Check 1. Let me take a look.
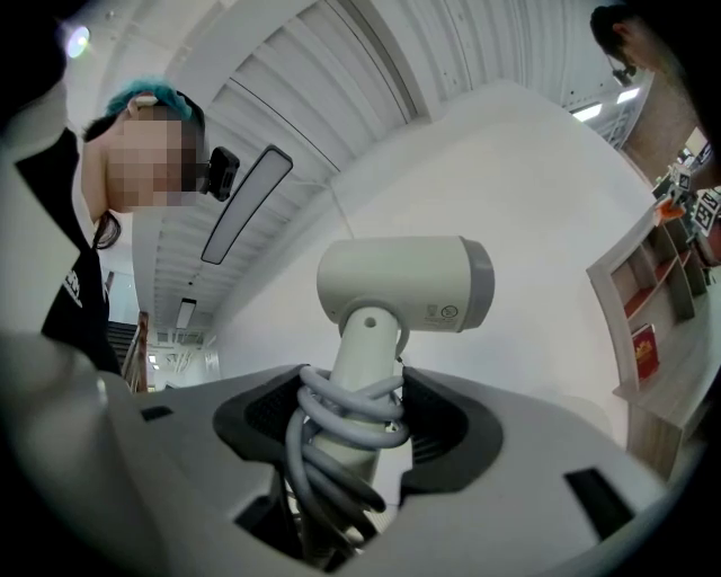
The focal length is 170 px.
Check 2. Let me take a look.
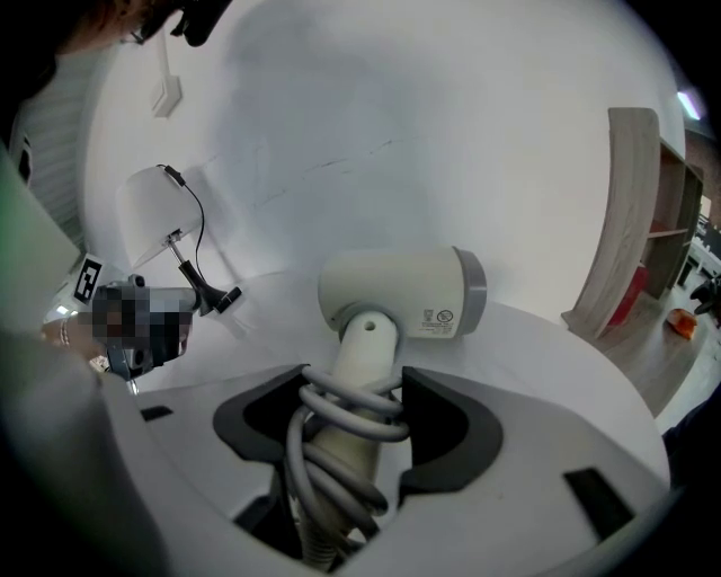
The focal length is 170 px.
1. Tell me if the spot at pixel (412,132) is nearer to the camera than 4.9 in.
No.
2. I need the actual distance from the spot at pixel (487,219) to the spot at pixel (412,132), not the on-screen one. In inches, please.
8.1 in.
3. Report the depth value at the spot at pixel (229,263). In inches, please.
16.4 in.
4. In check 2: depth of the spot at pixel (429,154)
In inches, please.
9.1 in.
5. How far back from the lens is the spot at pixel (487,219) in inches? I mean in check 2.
10.7 in.
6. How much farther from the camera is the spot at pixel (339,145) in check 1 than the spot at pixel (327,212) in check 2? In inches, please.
33.7 in.
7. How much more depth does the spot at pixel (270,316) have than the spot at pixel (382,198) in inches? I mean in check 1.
18.7 in.
